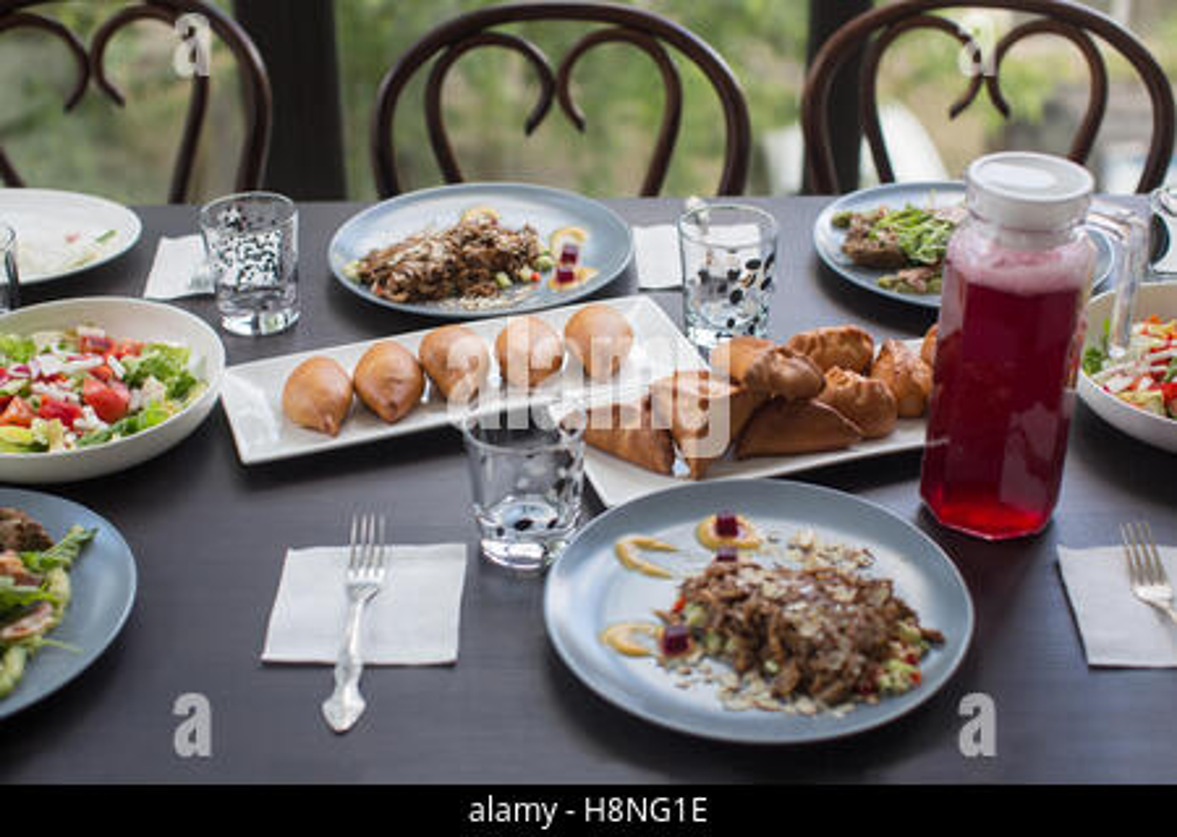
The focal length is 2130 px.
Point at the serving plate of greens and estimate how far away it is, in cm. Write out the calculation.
Location: (903, 239)
Opposite edges: (814, 234), (1112, 252)
Size in the image = √((1112 − 814)² + (252 − 234)²) = 299 px
Real size ≈ 26.0 cm
Distance = focal length × real size ÷ size in the image = 2130 × 26.0 ÷ 299 = 185.2 cm
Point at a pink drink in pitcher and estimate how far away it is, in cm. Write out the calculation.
Location: (1008, 346)
Opposite edges: (984, 537), (1034, 155)
Size in the image = √((1034 − 984)² + (537 − 155)²) = 385 px
Real size ≈ 25.0 cm
Distance = focal length × real size ÷ size in the image = 2130 × 25.0 ÷ 385 = 138.3 cm
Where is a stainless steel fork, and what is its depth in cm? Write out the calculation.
Location: (359, 600)
Opposite edges: (338, 731), (372, 516)
Size in the image = √((372 − 338)² + (731 − 516)²) = 218 px
Real size ≈ 14.4 cm
Distance = focal length × real size ÷ size in the image = 2130 × 14.4 ÷ 218 = 140.7 cm
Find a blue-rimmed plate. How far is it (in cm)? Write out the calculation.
Location: (770, 511)
Opposite edges: (545, 610), (969, 600)
Size in the image = √((969 − 545)² + (610 − 600)²) = 424 px
Real size ≈ 27.5 cm
Distance = focal length × real size ÷ size in the image = 2130 × 27.5 ÷ 424 = 138.1 cm
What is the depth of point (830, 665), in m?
1.29
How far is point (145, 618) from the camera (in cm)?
139.2
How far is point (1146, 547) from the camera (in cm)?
142.1
